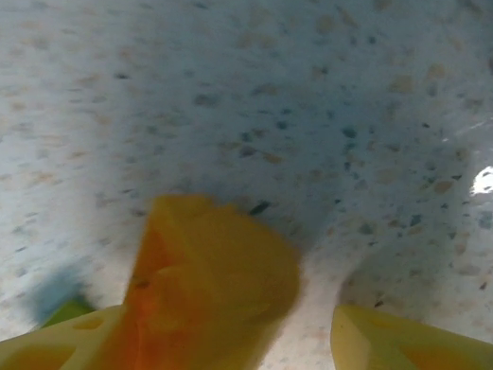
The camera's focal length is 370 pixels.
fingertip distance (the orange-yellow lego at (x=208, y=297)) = 26 mm
